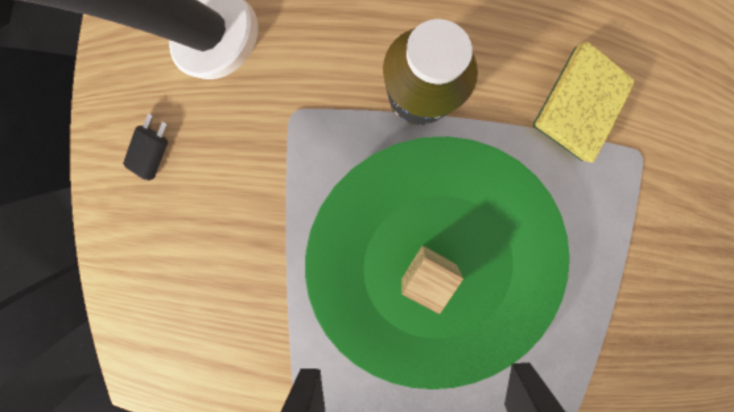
(1) Is the bottle at 434,64 positioned to the left or right of the gripper in this frame? Reply in plain English.
Solution: I'm going with right.
(2) Is the plate at 460,225 positioned to the left or right of the gripper in this frame? Reply in plain English.
Solution: I'm going with right.
(3) Is the sponge at 584,102 positioned to the left or right of the gripper in this frame? Reply in plain English.
Solution: I'm going with right.
(4) Is the block at 431,280 positioned to the left or right of the gripper in this frame? Reply in plain English.
Solution: I'm going with right.
(5) Is the charger at 145,149 positioned to the left or right of the gripper in this frame? Reply in plain English.
Solution: I'm going with left.
(6) Is the surface at 438,214 positioned to the left or right of the gripper in this frame? Reply in plain English.
Solution: I'm going with right.
(7) Is the fingertip distance to the surface at 504,272 shorter than 30 centimeters? Write 1 for yes and 0 for no.
Solution: 1
(8) Gripper vs the sponge at 584,102 in the camera picture: move up or move down to point straight at it? Reply in plain English.
Solution: Go up to aim at the sponge at 584,102.
